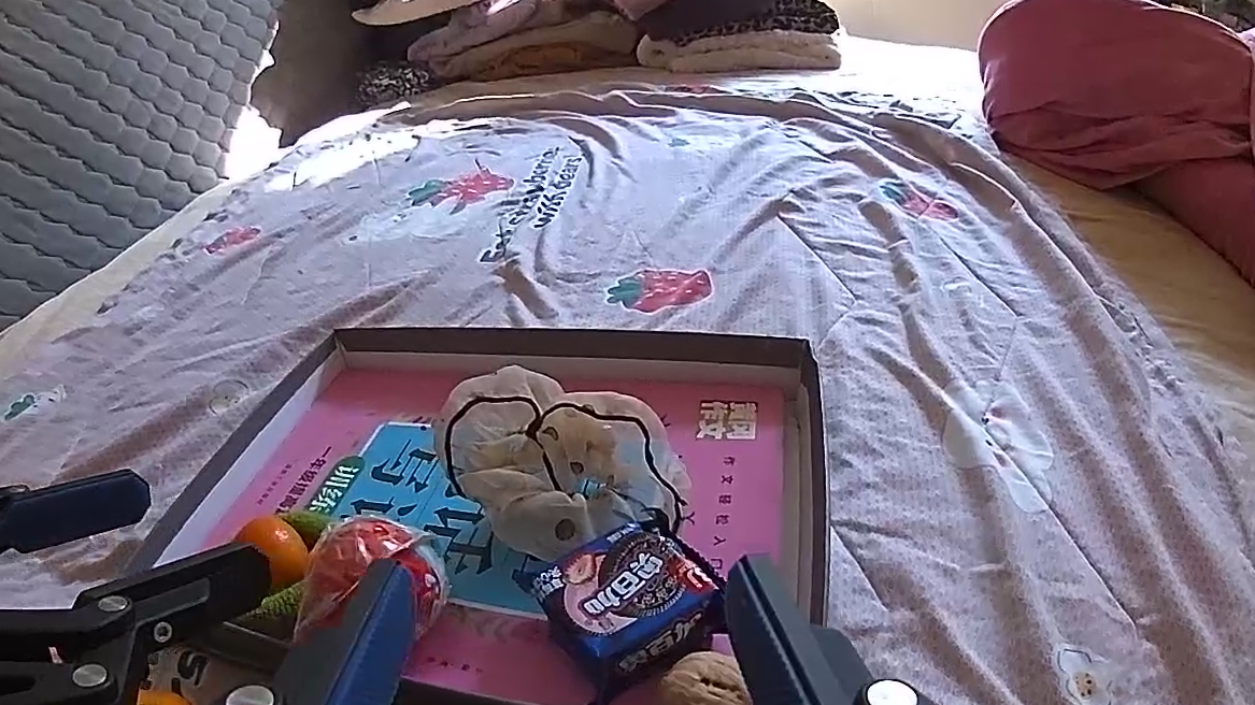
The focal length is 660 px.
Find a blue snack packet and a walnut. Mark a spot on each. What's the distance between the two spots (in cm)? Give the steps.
Blue snack packet: pixel (626, 600), depth ≈ 22.6 cm
Walnut: pixel (703, 688), depth ≈ 19.0 cm
Gap across the image ≈ 2.9 cm
Depth gap = 22.6 - 19.0 = 3.6 cm
Distance = √(gap across the image² + depth gap²) = √(2.9² + 3.6²) = 4.6 cm
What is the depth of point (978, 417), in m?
0.309
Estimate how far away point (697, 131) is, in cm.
71.9
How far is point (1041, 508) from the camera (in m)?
0.254
